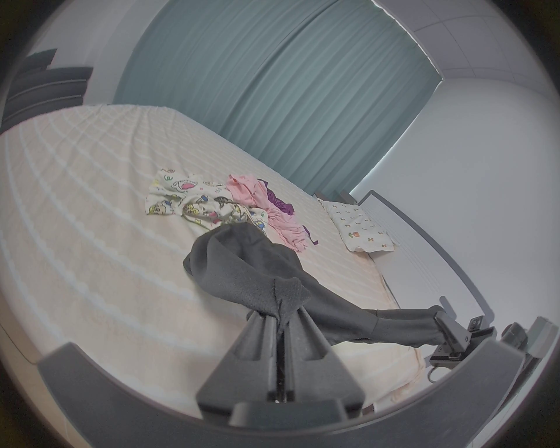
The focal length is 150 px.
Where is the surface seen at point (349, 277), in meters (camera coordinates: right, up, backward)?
(0.318, -0.245, -0.629)

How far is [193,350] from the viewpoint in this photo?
15.4cm

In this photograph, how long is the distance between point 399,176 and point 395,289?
3.463ft

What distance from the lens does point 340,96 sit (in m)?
1.18

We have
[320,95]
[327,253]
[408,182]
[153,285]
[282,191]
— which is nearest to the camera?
[153,285]

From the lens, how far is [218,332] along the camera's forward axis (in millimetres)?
196

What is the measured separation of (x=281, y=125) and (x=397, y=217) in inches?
53.48

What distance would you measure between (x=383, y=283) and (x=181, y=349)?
111.1 centimetres

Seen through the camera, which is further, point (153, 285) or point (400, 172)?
point (400, 172)

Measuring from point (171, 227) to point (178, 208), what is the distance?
5.6cm

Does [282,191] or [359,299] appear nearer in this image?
[359,299]

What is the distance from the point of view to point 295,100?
1.22 meters

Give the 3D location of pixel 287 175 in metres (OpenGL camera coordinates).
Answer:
(0.093, 0.549, -1.662)

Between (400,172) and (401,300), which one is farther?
(400,172)

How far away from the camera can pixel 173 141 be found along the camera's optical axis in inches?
20.83

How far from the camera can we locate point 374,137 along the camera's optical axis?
4.614 feet

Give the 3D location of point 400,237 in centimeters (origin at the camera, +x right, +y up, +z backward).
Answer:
(88.6, -9.9, -92.1)

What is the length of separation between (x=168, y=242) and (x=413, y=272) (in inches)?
46.91

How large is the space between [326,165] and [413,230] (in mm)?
1121

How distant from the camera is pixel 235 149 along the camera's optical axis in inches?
41.17

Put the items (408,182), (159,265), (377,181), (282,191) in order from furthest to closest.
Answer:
1. (377,181)
2. (408,182)
3. (282,191)
4. (159,265)

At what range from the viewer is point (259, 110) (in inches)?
49.87

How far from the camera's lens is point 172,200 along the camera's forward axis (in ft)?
1.00
